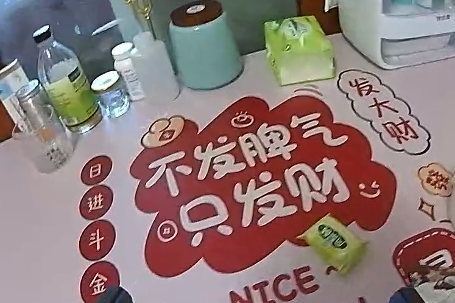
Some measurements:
Q: What's bigger in reality, the green tissue pack or the green packet near (333, 242)?
A: the green tissue pack
Q: Compared with the dark-printed packet near (444, 289), which side is the green packet near (333, 242) on in the image, left or right?
A: left
Q: If the robot picked up the green tissue pack, which horizontal direction would it need to carry it to reach the dark-printed packet near (444, 289)?
A: right
Q: With the mint canister as the reference, is the dark-printed packet near (444, 289) to its left or right in the image?
A: right
Q: On screen, must the green tissue pack move down or up to reach the green packet near (333, 242)?
A: down
Q: Up or down: where is the green tissue pack in the image relative to the dark-printed packet near (444, 289)?
A: up
Q: The green packet near (333, 242) won't move. To reach it, does the mint canister go up or down in the image?
A: down
Q: The green tissue pack is fixed. To meet it, should the dark-printed packet near (444, 289) go farther from the camera or closer to the camera? Reply with one of those two words.
A: farther
